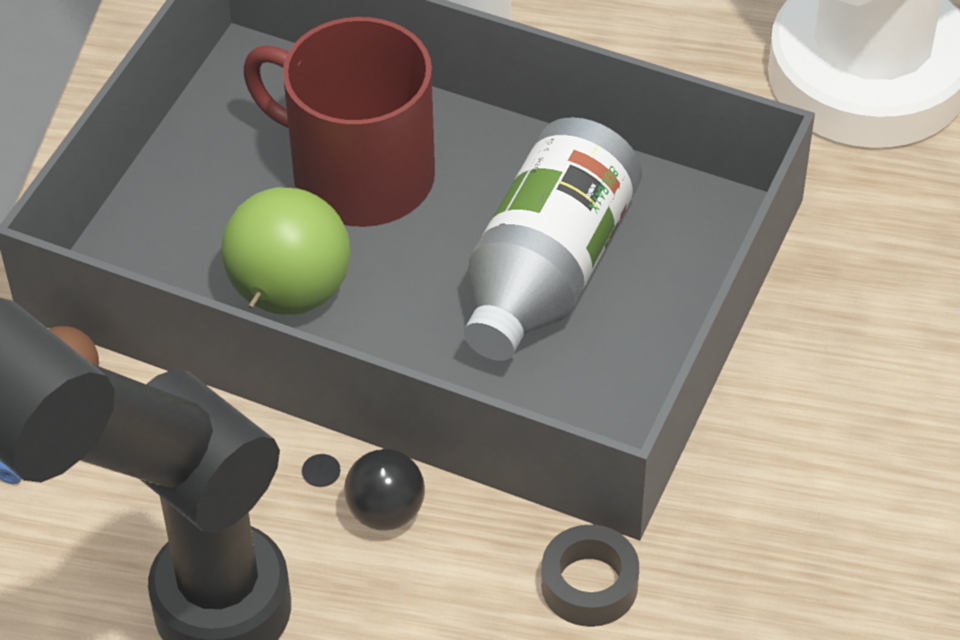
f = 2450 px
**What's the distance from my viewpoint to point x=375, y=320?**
Roughly 4.5 feet

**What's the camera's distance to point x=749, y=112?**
Roughly 4.6 feet

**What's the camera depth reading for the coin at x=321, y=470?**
Roughly 4.3 feet

